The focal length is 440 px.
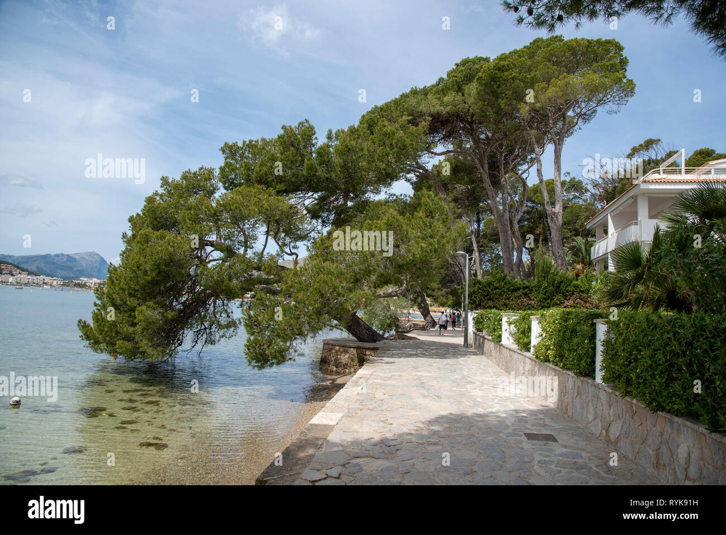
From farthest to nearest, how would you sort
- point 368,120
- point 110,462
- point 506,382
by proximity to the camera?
1. point 368,120
2. point 506,382
3. point 110,462

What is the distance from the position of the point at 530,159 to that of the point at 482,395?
20536 millimetres

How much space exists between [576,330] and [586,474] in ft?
8.22

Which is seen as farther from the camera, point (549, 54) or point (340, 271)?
point (549, 54)

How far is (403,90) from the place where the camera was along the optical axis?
21.9 metres

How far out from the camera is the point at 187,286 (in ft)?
48.1

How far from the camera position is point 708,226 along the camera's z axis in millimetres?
5965

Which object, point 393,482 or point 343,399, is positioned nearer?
point 393,482

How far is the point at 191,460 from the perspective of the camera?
25.9 feet

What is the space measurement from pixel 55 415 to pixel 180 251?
5255mm

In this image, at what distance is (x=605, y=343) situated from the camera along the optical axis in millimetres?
5262

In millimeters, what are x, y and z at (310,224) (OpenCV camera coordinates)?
(-1933, -1592, 16109)

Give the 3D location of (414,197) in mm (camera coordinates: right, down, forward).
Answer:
(1962, -2652, 16531)

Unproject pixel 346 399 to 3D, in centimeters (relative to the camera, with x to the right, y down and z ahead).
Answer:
(-28, 228, 752)

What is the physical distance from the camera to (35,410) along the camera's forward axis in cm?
1145

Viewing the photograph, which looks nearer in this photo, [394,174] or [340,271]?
[340,271]

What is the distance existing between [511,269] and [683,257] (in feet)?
63.1

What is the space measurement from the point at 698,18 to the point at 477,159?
1790cm

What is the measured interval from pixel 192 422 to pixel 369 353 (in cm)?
726

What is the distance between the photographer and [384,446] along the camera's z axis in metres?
4.99

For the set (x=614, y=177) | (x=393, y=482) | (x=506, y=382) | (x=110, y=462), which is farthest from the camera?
(x=614, y=177)

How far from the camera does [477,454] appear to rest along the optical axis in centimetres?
481

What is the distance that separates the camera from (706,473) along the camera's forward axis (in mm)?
3344
